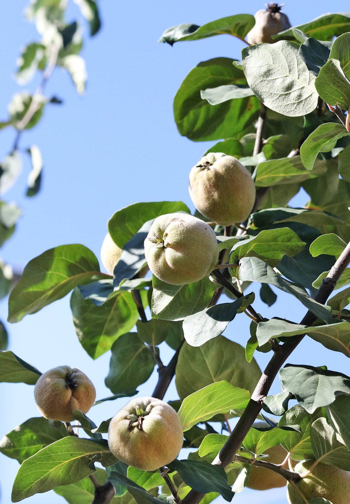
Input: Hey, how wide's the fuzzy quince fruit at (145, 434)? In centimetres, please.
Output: 7.3 cm
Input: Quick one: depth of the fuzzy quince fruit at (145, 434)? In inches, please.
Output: 28.4 in
